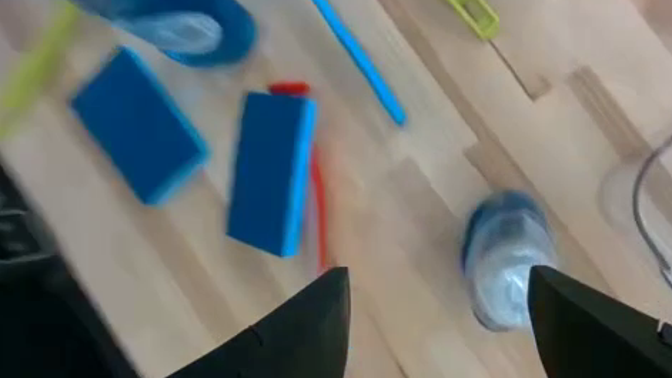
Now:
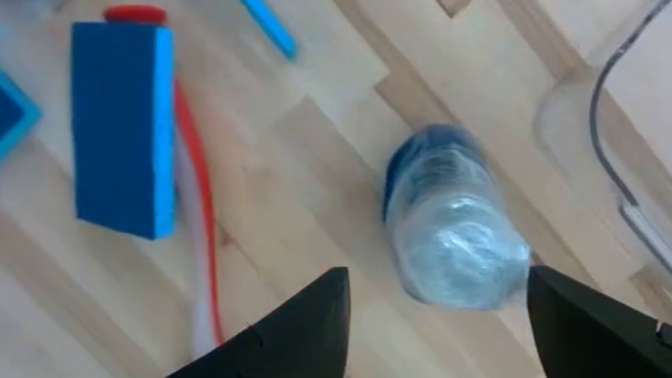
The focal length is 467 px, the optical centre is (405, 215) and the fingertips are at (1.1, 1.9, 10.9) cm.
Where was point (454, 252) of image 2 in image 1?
[512, 285]
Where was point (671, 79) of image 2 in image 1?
out of view
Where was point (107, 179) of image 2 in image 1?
[254, 207]
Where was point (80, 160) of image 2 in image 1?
[236, 192]
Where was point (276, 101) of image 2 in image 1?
[385, 160]
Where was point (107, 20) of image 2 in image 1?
[270, 91]
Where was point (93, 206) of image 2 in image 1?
[239, 226]
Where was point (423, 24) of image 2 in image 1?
[508, 105]
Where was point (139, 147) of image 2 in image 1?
[282, 187]
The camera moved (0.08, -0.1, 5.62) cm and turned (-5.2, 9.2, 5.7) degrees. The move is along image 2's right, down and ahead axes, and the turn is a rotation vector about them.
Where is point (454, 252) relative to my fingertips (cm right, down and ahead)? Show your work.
Match in image 1: (512, 285)
Lens distortion: small, but there's too little parallax to triangulate reliably
Depth: about 10.1 cm
Right of the camera = (x - centre x) * depth / focal length = (454 - 405) * 10.1 / 467 = 1.1 cm
Down from the camera = (y - centre y) * depth / focal length = (252 - 215) * 10.1 / 467 = 0.8 cm
From the fingertips = (right, down, depth) - fingertips = (1.1, 0.8, 10.1) - (1.1, 1.9, 10.9) = (0.0, -1.1, -0.8) cm
Between the fingers? maybe
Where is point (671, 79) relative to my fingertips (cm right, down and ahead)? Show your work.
Match in image 1: out of view, so can't triangulate
Depth: about 26.4 cm
Right of the camera: about 15.2 cm
Down from the camera: about -7.8 cm
From the fingertips = (right, down, depth) - fingertips = (15.2, -7.8, 26.4) - (1.1, 1.9, 10.9) = (14.1, -9.7, 15.5) cm
Between the fingers? no
